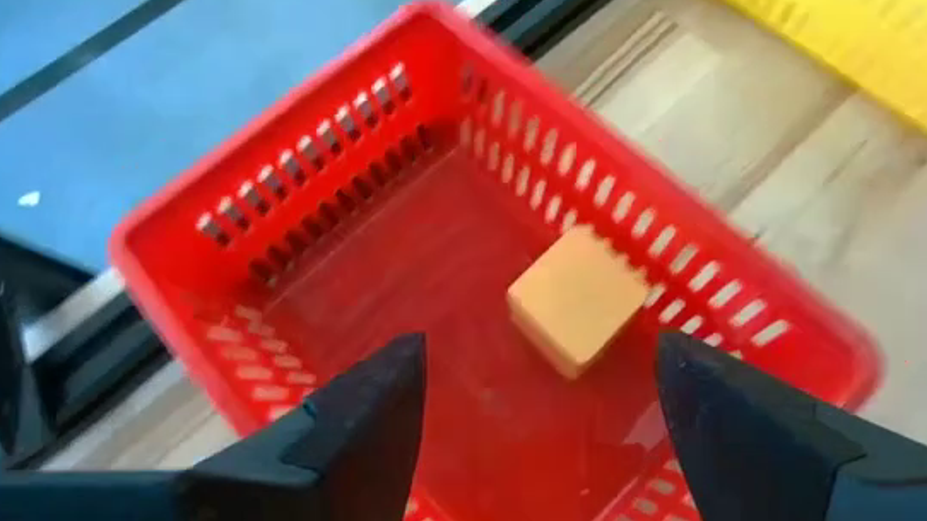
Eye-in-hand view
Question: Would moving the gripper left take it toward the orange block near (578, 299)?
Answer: no

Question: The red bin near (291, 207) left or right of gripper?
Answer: left

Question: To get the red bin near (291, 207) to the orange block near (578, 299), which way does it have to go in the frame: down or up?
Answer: down

